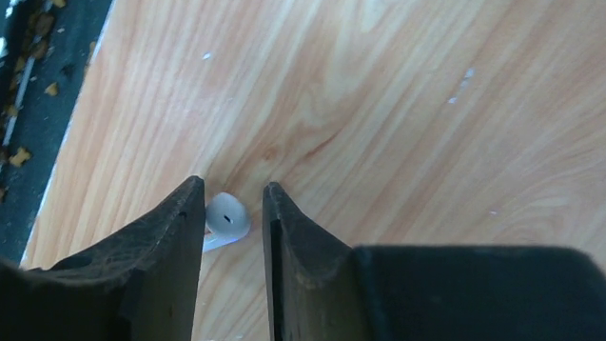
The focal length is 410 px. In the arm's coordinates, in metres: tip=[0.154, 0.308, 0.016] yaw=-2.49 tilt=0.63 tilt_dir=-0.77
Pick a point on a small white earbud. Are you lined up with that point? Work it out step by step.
Small white earbud: pixel (226, 213)
Going straight down, the gripper lands at: (234, 184)
Error right in the picture ≈ -0.003 m
Error up in the picture ≈ -0.013 m
Picture right, in the arm's axes = (cos(yaw), sin(yaw)) = (cos(-2.49), sin(-2.49)) = (-0.795, -0.606)
Picture up, in the arm's axes = (-sin(yaw), cos(yaw)) = (0.606, -0.795)
Move = error right × picture right + error up × picture up = -0.003 × (-0.795, -0.606) + (-0.013) × (0.606, -0.795) = (-0.005, 0.012) m
New position = tip + move = (0.154, 0.308) + (-0.005, 0.012) = (0.149, 0.320) m
Distance to move = √((-0.005)² + 0.012²) = 0.013 m
Lined up (within 0.02 m)? 0.013 < 0.02, so yes
